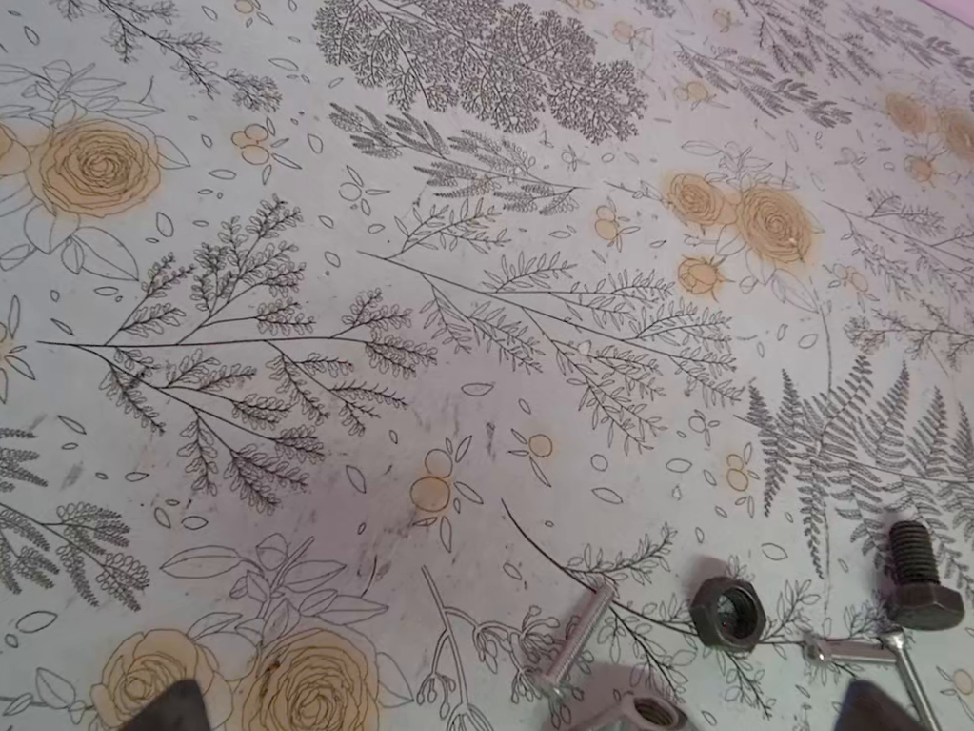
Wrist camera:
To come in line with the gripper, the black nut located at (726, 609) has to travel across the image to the left.
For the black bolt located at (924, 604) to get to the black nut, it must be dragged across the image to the left.
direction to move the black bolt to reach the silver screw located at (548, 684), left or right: left
